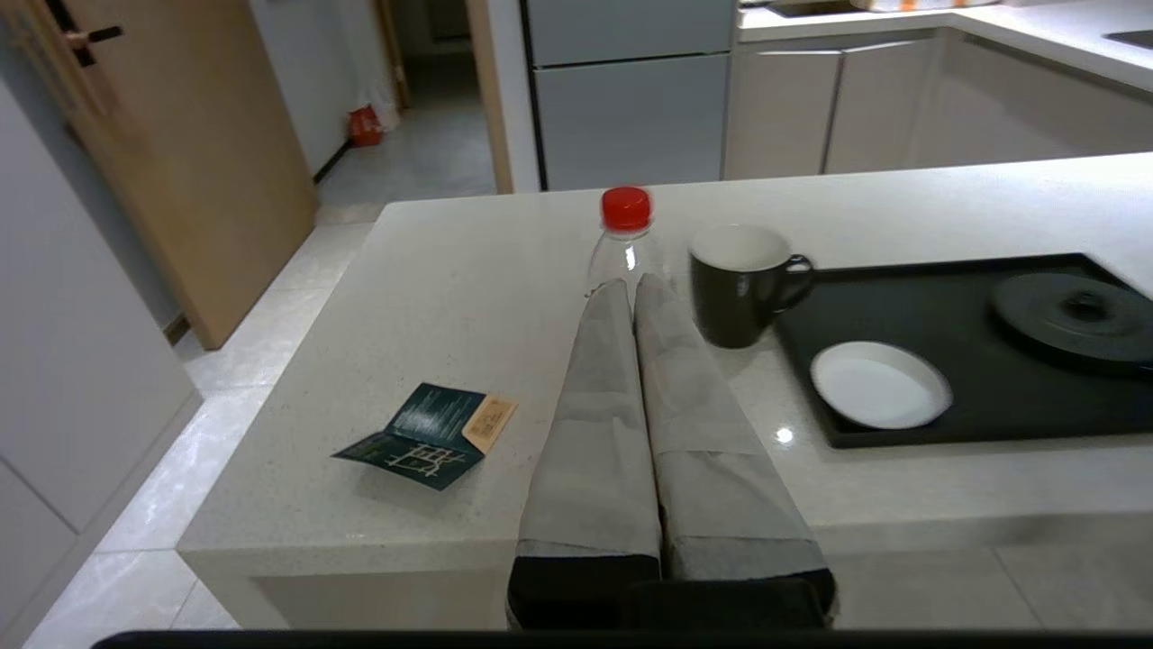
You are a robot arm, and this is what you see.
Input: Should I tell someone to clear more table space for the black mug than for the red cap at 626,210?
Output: Yes
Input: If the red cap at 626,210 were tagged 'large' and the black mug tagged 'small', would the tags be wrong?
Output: Yes
